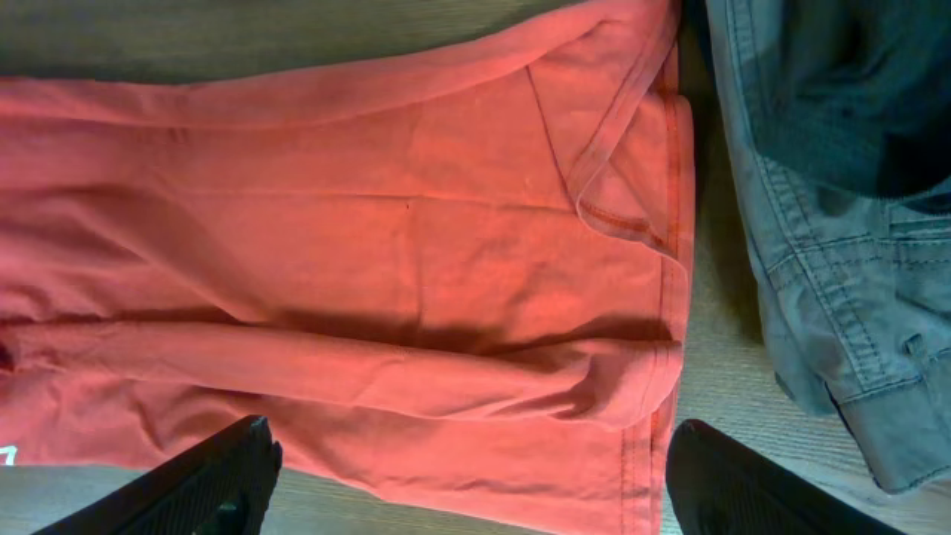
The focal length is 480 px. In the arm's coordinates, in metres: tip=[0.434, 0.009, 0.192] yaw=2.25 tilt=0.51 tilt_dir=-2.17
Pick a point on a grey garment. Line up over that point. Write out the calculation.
Grey garment: at (850, 253)
Where the gripper would land: (525, 344)
Gap right in the picture ≈ 0.137 m
Gap up in the picture ≈ 0.047 m
Picture right, in the arm's axes = (cos(yaw), sin(yaw)) = (cos(2.25), sin(2.25)) = (-0.628, 0.778)
Picture up, in the arm's axes = (-sin(yaw), cos(yaw)) = (-0.778, -0.628)
Move = gap right × picture right + gap up × picture up = 0.137 × (-0.628, 0.778) + 0.047 × (-0.778, -0.628) = (-0.123, 0.077) m
Goal = tip + move = (0.434, 0.009) + (-0.123, 0.077) = (0.311, 0.086) m
Length of the move = √((-0.123)² + 0.077²) = 0.145 m
Already lined up (within 0.02 m)? 0.145 ≥ 0.02, so no
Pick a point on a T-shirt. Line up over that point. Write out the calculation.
T-shirt: at (354, 250)
Where the gripper would land: (525, 344)
Gap right in the picture ≈ -0.109 m
Gap up in the picture ≈ 0.057 m
Picture right, in the arm's axes = (cos(yaw), sin(yaw)) = (cos(2.25), sin(2.25)) = (-0.628, 0.778)
Picture up, in the arm's axes = (-sin(yaw), cos(yaw)) = (-0.778, -0.628)
Move = gap right × picture right + gap up × picture up = -0.109 × (-0.628, 0.778) + 0.057 × (-0.778, -0.628) = (0.024, -0.121) m
Goal = tip + move = (0.434, 0.009) + (0.024, -0.121) = (0.458, -0.112) m
Length of the move = √(0.024² + (-0.121)²) = 0.123 m
Already lined up (within 0.02 m)? 0.123 ≥ 0.02, so no
